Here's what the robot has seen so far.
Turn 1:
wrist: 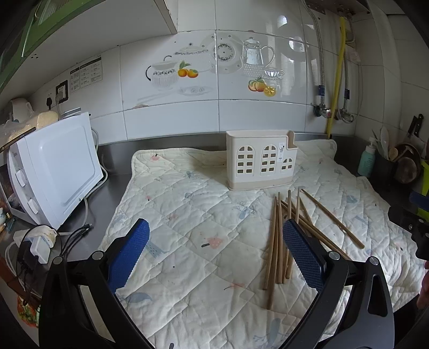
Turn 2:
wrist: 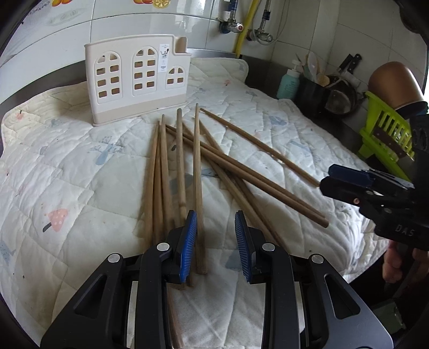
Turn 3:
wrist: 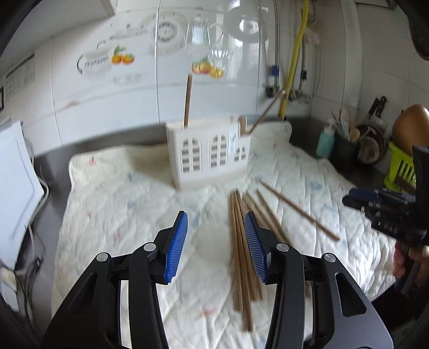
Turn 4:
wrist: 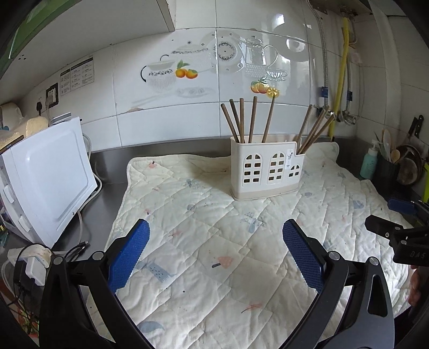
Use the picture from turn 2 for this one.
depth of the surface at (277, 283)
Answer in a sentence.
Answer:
The distance from the camera to the surface at (277, 283) is 5.1 cm.
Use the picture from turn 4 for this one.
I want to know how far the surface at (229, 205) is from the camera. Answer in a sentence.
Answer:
Looking through the camera, the surface at (229, 205) is about 37.7 cm away.
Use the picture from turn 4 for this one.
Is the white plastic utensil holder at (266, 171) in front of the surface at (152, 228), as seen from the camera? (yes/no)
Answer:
no
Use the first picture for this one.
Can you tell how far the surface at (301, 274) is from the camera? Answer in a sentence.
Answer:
As far as I can tell, the surface at (301, 274) is 19.7 cm from the camera.
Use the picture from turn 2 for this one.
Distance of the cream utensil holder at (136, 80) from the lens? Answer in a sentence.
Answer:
The z-distance from the camera to the cream utensil holder at (136, 80) is 21.3 cm.
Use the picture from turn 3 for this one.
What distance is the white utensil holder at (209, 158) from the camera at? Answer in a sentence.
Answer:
Relative to the camera, the white utensil holder at (209, 158) sits at a depth of 34.9 cm.
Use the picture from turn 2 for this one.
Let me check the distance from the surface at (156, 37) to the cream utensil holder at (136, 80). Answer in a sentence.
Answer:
The direct distance between the surface at (156, 37) and the cream utensil holder at (136, 80) works out to 7.8 cm.
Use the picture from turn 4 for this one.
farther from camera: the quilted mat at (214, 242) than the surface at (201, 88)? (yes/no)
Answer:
no
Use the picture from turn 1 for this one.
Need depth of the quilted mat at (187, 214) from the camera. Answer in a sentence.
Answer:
The distance from the camera to the quilted mat at (187, 214) is 34.3 cm.
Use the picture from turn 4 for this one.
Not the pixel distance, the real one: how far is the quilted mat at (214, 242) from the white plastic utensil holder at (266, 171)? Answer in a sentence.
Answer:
The direct distance between the quilted mat at (214, 242) and the white plastic utensil holder at (266, 171) works out to 19.6 cm.
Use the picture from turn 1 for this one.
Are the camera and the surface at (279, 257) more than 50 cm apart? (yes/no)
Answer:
no
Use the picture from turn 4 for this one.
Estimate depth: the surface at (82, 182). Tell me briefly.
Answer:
The surface at (82, 182) sits 36.6 cm from the camera.
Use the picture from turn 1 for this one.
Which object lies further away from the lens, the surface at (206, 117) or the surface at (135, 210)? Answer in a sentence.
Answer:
Comparing the surface at (135, 210) and the surface at (206, 117), the more distant object is the surface at (206, 117).
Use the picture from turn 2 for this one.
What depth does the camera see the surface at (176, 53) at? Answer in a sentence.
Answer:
Measured from the camera, the surface at (176, 53) is 22.4 cm away.
